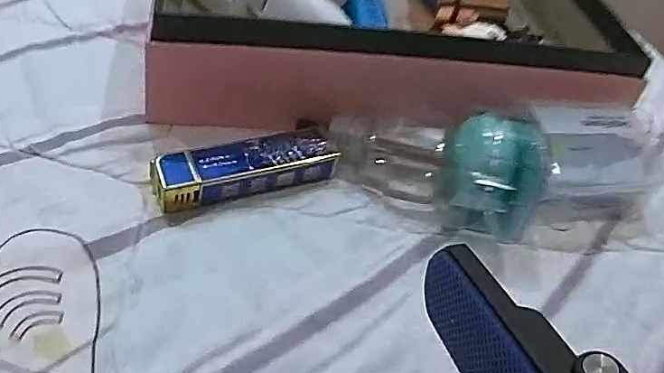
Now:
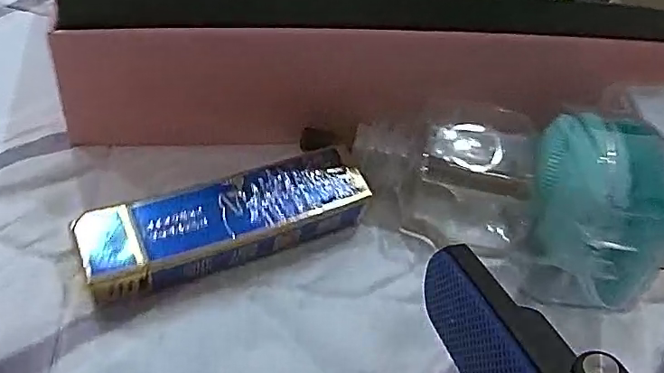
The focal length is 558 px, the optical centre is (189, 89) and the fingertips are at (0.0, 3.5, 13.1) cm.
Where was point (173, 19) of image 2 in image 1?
[224, 39]
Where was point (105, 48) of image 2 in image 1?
[179, 55]
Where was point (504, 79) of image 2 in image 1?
[439, 91]
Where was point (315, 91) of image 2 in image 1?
[308, 92]
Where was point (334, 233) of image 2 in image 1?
[314, 182]
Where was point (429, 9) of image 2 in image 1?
[388, 42]
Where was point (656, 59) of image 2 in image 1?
[561, 82]
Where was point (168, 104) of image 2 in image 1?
[213, 94]
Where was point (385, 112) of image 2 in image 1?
[352, 108]
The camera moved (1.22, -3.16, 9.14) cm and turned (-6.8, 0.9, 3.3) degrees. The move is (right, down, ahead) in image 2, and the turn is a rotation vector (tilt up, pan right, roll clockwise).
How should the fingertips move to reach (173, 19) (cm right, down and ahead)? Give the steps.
In image 1: (224, 39)
Lens distortion: small
With the camera's turn undone = (224, 39) rotated by (6.8, -0.9, -3.3) degrees = (211, -30)
Parallax in y = -30 − 19 = -49 px
Pixels from centre = -30 − 89 = -119 px
Depth = (focal length × move down − pixels from centre × move ahead) ÷ parallax = (558 × (-3.16) − (-119) × 9.14) ÷ (-49) = (-1763.28 − (-1087.66)) ÷ (-49) = -675.62 ÷ (-49) = 13.8 cm
Right of the camera = (x − centre x) × depth ÷ focal length = (173 − 189) × 13.8 ÷ 558 = -0.4 cm
Down from the camera = (y − centre y) × depth ÷ focal length = (19 − 89) × 13.8 ÷ 558 = -1.7 cm
From the fingertips = (right, down, depth) − fingertips = (-0.4, -1.7, 13.8) − (0.0, 3.5, 13.1) = (-0.4, -5.2, 0.7) cm
Between the fingers? no
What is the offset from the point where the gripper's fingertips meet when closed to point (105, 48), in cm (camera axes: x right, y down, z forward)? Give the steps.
In image 1: (179, 55)
Lens distortion: small
With the camera's turn undone = (179, 55) rotated by (6.8, -0.9, -3.3) degrees = (166, -11)
Parallax in x = 166 − 105 = 61 px
Pixels from centre = 166 − 189 = -23 px
Depth = (focal length × move right − pixels from centre × move ahead) ÷ parallax = (558 × 1.22 − (-23) × 9.14) ÷ 61 = (680.76 − (-210.22)) ÷ 61 = 890.98 ÷ 61 = 14.6 cm
Right of the camera = (x − centre x) × depth ÷ focal length = (105 − 189) × 14.6 ÷ 558 = -2.2 cm
Down from the camera = (y − centre y) × depth ÷ focal length = (48 − 89) × 14.6 ÷ 558 = -1.1 cm
From the fingertips = (right, down, depth) − fingertips = (-2.2, -1.1, 14.6) − (0.0, 3.5, 13.1) = (-2.2, -4.6, 1.5) cm
Between the fingers? no
